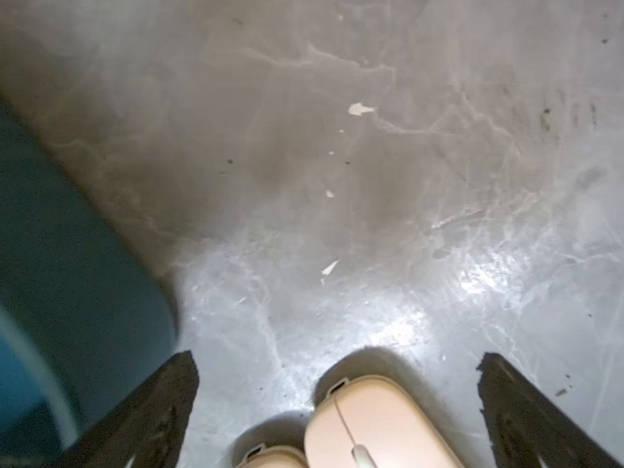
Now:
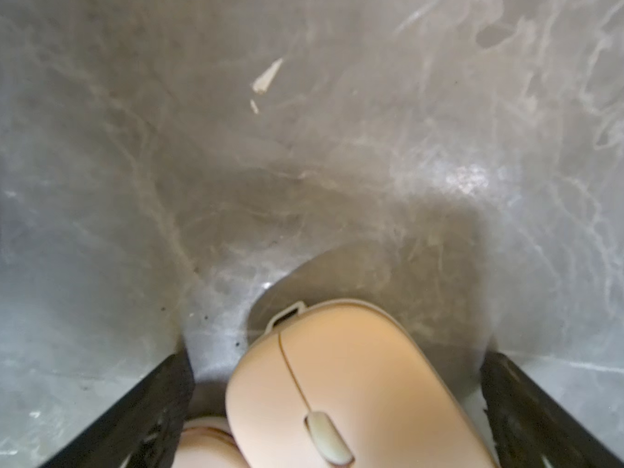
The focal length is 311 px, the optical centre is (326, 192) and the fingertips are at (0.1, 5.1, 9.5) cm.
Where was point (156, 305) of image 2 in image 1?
[257, 386]
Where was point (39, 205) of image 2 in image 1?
[206, 324]
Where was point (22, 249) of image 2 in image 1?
[192, 348]
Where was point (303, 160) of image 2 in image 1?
[345, 308]
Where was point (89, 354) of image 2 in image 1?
[213, 415]
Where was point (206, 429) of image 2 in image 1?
[284, 452]
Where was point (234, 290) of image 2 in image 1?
[303, 379]
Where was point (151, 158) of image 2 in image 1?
[268, 304]
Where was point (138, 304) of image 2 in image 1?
[247, 385]
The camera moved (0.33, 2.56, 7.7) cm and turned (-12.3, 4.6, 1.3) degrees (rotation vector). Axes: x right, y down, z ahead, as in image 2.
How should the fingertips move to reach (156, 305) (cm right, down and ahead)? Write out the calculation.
Same point in image 1: (257, 386)
Lens distortion: small
Without the rotation = (257, 386) rotated by (12.3, -4.6, -1.3) degrees = (242, 307)
Parallax in x = 242 - 156 = 86 px
Pixels from centre = 242 - 326 = -84 px
Depth = (focal length × move right - pixels from centre × move ahead) / parallax = (311 × 0.33 - (-84) × 7.7) / 86 = (102.63 - (-646.8)) / 86 = 749.43 / 86 = 8.7 cm
Right of the camera ≈ -4.8 cm
Down from the camera ≈ 3.0 cm
Offset = (right, down, depth) - fingertips = (-4.8, 3.0, 8.7) - (0.1, 5.1, 9.5) = (-4.9, -2.1, -0.8) cm
Would closing now pinch that exact spot? no
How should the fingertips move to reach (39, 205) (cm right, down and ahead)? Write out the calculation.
Same point in image 1: (206, 324)
Lens distortion: small
Without the rotation = (206, 324) rotated by (12.3, -4.6, -1.3) degrees = (188, 257)
Parallax in x = 188 - 39 = 149 px
Pixels from centre = 188 - 326 = -138 px
Depth = (focal length × move right - pixels from centre × move ahead) / parallax = (311 × 0.33 - (-138) × 7.7) / 149 = (102.63 - (-1062.6)) / 149 = 1165.23 / 149 = 7.8 cm
Right of the camera = (x - centre x) × depth / focal length = (39 - 326) × 7.8 / 311 = -7.2 cm
Down from the camera = (y - centre y) × depth / focal length = (205 - 192) × 7.8 / 311 = 0.3 cm
Offset = (right, down, depth) - fingertips = (-7.2, 0.3, 7.8) - (0.1, 5.1, 9.5) = (-7.3, -4.8, -1.7) cm
Would closing now pinch that exact spot? no
